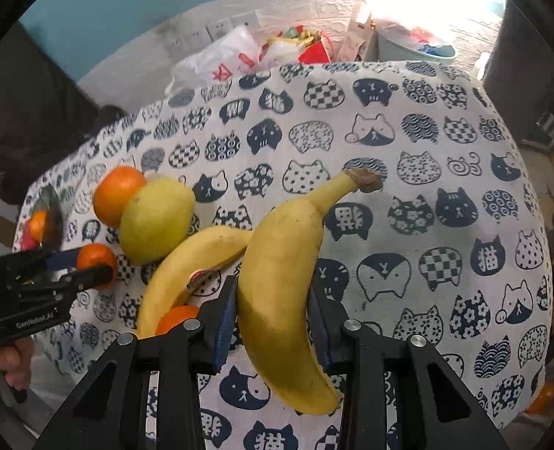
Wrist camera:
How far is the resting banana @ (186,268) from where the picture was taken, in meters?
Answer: 0.162 m.
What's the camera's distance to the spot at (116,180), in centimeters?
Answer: 17.7 cm.
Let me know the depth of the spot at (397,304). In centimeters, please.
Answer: 14.2 cm.
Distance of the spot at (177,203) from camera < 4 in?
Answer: Nope.
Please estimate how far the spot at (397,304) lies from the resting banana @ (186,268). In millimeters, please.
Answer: 162 mm.
